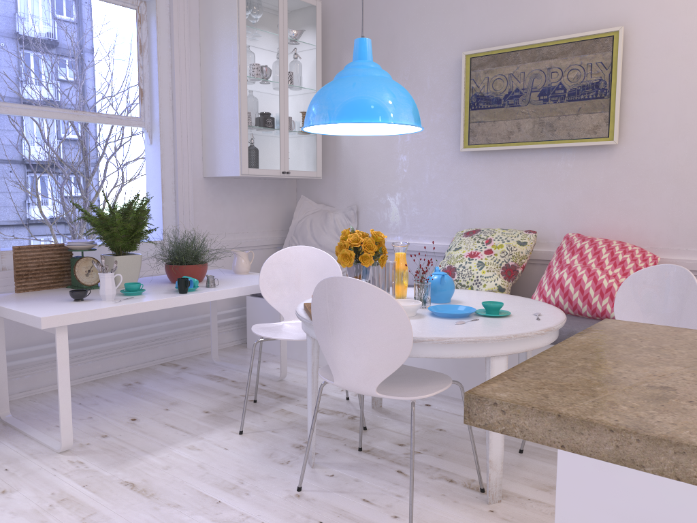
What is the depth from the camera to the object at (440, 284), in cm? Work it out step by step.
Edge pixels: (438, 266), (441, 303)
Real size parallel to the image plane ≈ 17.2 cm
Size in the image = sqrt((441 - 438)^2 + (303 - 266)^2) = 37 px
Focal length ≈ 600 px
Depth = focal length * real size / size in the image = 600 * 17.2 / 37 = 278.9 cm
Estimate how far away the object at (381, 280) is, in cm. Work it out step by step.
Edge pixels: (393, 261), (393, 296)
Real size parallel to the image plane ≈ 16.2 cm
Size in the image = 296 - 261 = 35 px
Depth = focal length * real size / size in the image = 600 * 16.2 / 35 = 277.7 cm
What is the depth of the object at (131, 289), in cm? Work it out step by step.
Edge pixels: (120, 291), (145, 289)
Real size parallel to the image plane ≈ 12.5 cm
Size in the image = sqrt((145 - 120)^2 + (291 - 289)^2) = 25 px
Depth = focal length * real size / size in the image = 600 * 12.5 / 25 = 300.0 cm
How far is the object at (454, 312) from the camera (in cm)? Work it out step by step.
Edge pixels: (428, 309), (476, 309)
Real size parallel to the image plane ≈ 19.6 cm
Size in the image = 476 - 428 = 48 px
Depth = focal length * real size / size in the image = 600 * 19.6 / 48 = 245.0 cm
